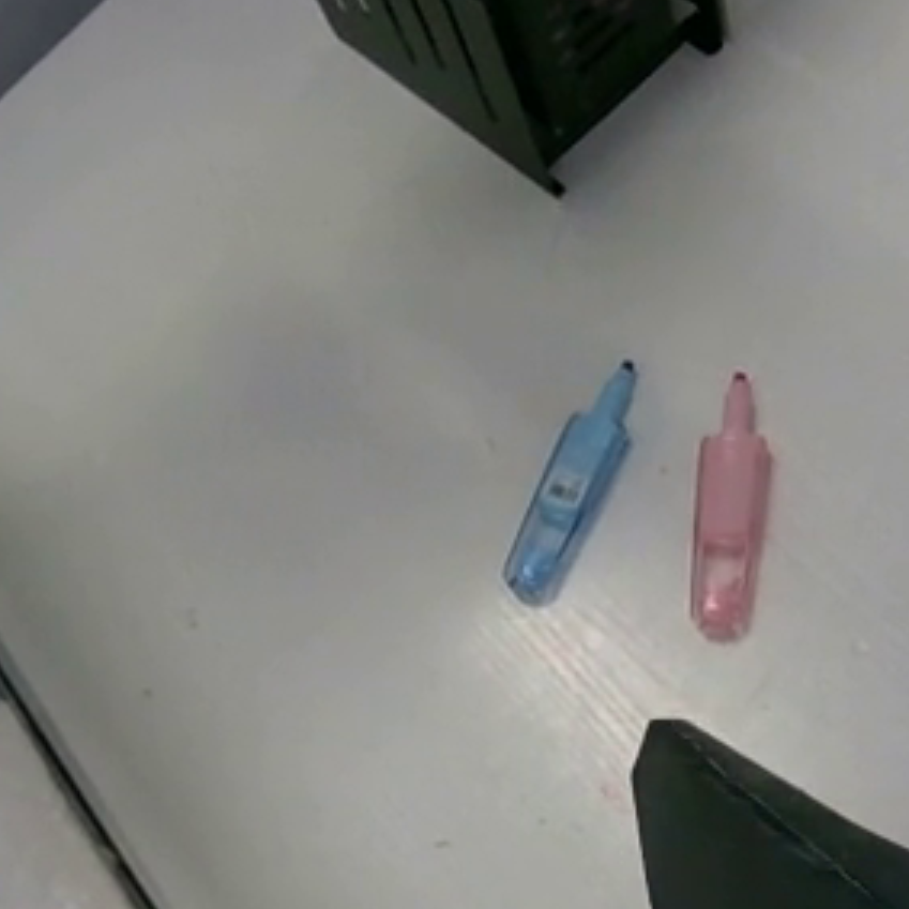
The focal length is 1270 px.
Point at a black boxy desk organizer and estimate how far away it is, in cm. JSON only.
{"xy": [521, 43], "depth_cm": 52.8}
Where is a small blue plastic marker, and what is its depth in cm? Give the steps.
Location: (592, 444)
Edges: (520, 600), (630, 364)
Apparent span = √((630 − 520)² + (600 − 364)²) = 260 px
Actual span ≈ 11.5 cm
Depth = focal length × actual span / apparent span = 1270 × 11.5 / 260 = 56.2 cm
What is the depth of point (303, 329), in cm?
62.9
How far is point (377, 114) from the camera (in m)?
0.663
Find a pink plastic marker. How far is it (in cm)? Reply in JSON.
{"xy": [737, 454], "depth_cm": 50.9}
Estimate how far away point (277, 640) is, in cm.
56.9
